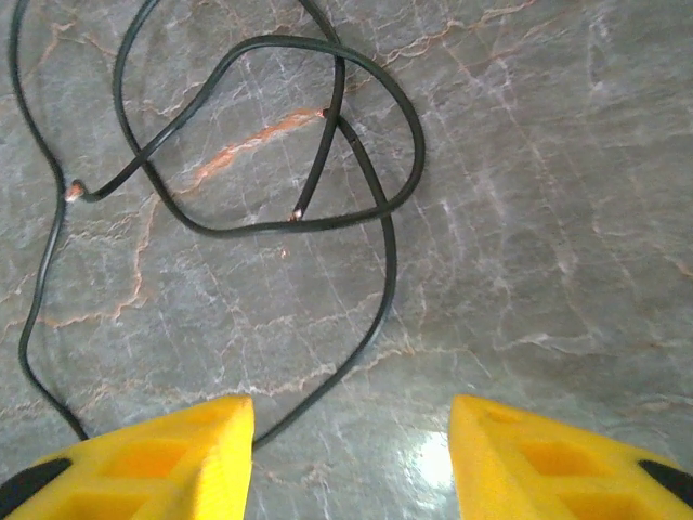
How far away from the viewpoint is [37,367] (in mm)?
202

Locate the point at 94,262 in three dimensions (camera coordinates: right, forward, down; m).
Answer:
(-0.111, 0.182, 0.003)

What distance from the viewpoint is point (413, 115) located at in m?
0.125

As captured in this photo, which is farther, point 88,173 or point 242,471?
point 88,173

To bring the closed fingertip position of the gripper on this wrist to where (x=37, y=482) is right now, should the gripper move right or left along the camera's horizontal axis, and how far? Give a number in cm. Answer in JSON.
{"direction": "left", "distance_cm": 4.4}

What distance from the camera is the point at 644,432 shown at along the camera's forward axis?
0.351 ft

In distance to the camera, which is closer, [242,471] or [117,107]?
[242,471]

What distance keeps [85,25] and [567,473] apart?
22.7cm

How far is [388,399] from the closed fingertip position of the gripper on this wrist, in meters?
0.043

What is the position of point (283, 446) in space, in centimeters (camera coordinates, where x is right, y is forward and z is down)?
(-2.4, 15.0, 6.8)

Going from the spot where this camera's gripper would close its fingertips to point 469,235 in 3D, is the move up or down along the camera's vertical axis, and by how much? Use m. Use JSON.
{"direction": "up", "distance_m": 0.041}

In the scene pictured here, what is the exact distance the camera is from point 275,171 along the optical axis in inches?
5.70

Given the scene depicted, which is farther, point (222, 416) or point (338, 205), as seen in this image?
point (338, 205)

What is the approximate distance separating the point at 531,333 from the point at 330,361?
0.063 meters

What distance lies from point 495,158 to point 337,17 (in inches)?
2.65

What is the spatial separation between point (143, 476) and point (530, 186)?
110 mm

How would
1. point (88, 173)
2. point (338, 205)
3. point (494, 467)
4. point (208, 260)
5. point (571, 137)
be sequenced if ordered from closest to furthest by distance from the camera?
point (494, 467)
point (571, 137)
point (338, 205)
point (208, 260)
point (88, 173)

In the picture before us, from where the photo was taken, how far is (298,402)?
146mm

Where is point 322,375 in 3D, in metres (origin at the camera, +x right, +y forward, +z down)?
(-0.010, 0.142, 0.040)

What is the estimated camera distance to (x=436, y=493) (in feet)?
0.423

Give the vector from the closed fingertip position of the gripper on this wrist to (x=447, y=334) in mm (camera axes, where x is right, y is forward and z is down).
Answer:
(28, 32, -12)

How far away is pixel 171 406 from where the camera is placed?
169 millimetres

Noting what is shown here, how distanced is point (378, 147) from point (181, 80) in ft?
0.277

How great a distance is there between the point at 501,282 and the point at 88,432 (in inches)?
7.50

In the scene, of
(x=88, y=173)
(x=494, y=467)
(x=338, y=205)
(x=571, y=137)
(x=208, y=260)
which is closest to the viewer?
(x=494, y=467)

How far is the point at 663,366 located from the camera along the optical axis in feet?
0.344

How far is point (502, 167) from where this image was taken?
117mm
